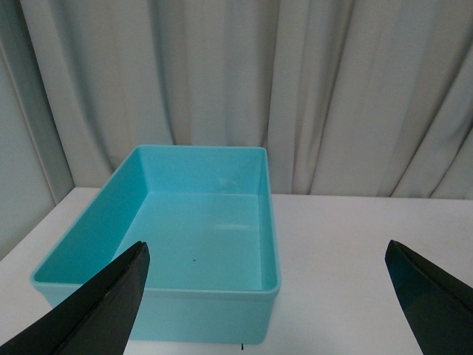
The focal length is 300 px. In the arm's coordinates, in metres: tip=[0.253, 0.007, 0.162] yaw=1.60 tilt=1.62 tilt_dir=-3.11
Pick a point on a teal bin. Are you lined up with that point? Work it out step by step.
Teal bin: at (163, 318)
Where the gripper would land if it went straight down: below the image
Error right in the image ≈ -0.077 m
Error up in the image ≈ 0.116 m
Image right, in the arm's axes = (cos(yaw), sin(yaw)) = (cos(1.60), sin(1.60)) = (-0.029, 1.000)
Image up, in the arm's axes = (-sin(yaw), cos(yaw)) = (-1.000, -0.029)
Move = error right · image right + error up · image up = -0.077 · (-0.029, 1.000) + 0.116 · (-1.000, -0.029) = (-0.114, -0.080) m
Target = tip + move = (0.253, 0.007) + (-0.114, -0.080) = (0.139, -0.073) m
Length of the move = √((-0.114)² + (-0.080)²) = 0.139 m
Lined up (within 0.02 m)? 0.139 ≥ 0.02, so no
